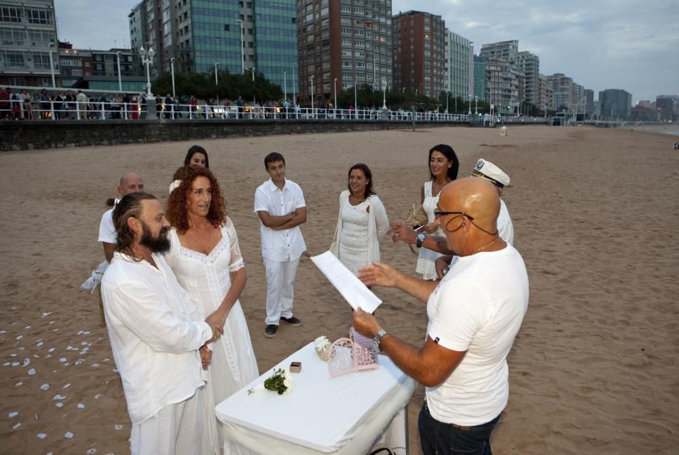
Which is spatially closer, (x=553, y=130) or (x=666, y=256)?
(x=666, y=256)

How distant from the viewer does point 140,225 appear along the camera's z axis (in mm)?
2539

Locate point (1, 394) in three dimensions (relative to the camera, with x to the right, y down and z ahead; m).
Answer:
(-3.36, 1.66, 4.61)

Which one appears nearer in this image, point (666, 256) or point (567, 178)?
point (666, 256)

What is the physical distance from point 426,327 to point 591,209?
9.38m

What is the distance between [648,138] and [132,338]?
5900 cm

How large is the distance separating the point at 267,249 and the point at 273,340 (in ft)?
3.76

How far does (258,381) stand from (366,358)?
66 centimetres

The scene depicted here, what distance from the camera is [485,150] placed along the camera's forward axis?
29484 millimetres

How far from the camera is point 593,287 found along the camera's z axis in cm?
739

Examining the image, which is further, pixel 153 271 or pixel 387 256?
pixel 387 256

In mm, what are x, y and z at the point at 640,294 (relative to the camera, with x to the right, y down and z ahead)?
(4544, 1009, 7004)

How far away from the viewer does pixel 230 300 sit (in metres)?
3.39

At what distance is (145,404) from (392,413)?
4.45 feet

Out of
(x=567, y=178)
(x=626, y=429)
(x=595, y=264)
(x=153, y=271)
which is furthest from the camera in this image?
(x=567, y=178)

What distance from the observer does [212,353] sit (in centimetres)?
318

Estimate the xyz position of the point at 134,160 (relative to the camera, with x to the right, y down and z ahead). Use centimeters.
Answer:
(-852, -278, 1931)

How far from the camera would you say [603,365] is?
498 centimetres

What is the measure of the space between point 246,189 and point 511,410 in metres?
12.6

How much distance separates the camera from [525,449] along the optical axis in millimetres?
3680

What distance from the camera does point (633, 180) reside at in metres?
17.8

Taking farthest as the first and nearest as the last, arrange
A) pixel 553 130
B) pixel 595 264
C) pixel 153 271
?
pixel 553 130
pixel 595 264
pixel 153 271

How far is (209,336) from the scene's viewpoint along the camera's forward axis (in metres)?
2.77
